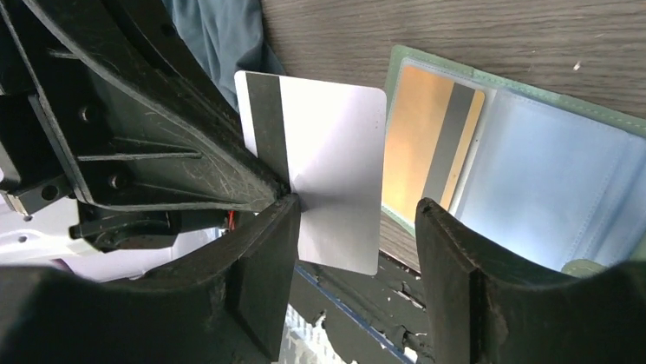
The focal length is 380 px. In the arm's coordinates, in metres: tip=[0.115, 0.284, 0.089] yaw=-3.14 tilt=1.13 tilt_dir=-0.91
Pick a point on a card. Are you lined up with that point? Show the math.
Card: pixel (312, 121)
Going straight down, the gripper lands at: (355, 205)
Error right in the picture ~ 0.007 m (as if seen from straight overhead; perspective puts the point's pixel left of the landing spot)
Error up in the picture ~ 0.032 m
Picture right, in the arm's axes = (cos(yaw), sin(yaw)) = (cos(-3.14), sin(-3.14)) = (-1.000, -0.002)
Picture up, in the arm's axes = (-sin(yaw), cos(yaw)) = (0.002, -1.000)
Move = error right * picture right + error up * picture up = 0.007 * (-1.000, -0.002) + 0.032 * (0.002, -1.000) = (-0.007, -0.032) m
Goal = tip + move = (0.115, 0.284) + (-0.007, -0.032) = (0.108, 0.252) m
Length of the move = sqrt((-0.007)**2 + (-0.032)**2) = 0.033 m
Lined up (within 0.02 m)? 0.033 >= 0.02, so no
